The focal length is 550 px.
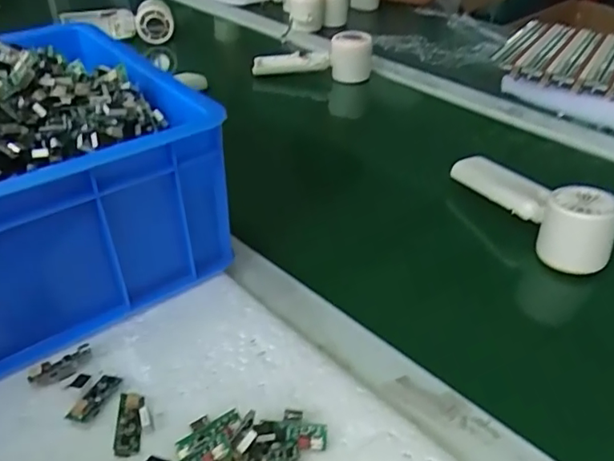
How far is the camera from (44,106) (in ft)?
1.121

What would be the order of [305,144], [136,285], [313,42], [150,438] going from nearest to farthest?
[150,438] → [136,285] → [305,144] → [313,42]

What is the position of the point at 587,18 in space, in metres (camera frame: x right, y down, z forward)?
(0.728, -0.548, 1.427)

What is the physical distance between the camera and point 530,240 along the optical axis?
48.8 cm

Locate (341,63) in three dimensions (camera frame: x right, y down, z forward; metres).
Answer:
(0.049, -0.233, 0.770)

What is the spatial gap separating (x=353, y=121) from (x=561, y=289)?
43.3cm

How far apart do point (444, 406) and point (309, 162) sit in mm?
574

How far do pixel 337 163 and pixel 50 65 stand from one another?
0.530 metres

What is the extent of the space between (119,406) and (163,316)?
0.078m

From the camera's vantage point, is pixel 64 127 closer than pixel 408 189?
Yes

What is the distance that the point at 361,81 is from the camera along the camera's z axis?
2.635 ft

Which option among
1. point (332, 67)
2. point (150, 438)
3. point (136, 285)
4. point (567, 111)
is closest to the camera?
point (150, 438)

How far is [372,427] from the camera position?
12.44 inches

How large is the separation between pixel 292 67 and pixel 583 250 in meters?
0.481

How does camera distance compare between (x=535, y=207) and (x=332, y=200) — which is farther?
(x=332, y=200)

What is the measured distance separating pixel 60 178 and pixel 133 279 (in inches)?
4.29

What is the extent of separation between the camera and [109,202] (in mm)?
332

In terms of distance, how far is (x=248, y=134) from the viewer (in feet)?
2.793

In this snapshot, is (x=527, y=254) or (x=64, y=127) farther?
(x=527, y=254)

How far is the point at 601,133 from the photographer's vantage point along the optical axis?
2.168 feet

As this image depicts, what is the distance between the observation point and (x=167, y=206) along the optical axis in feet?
1.203

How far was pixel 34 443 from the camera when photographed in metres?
0.303

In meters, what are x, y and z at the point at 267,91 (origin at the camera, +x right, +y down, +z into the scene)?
(-0.056, -0.197, 0.784)
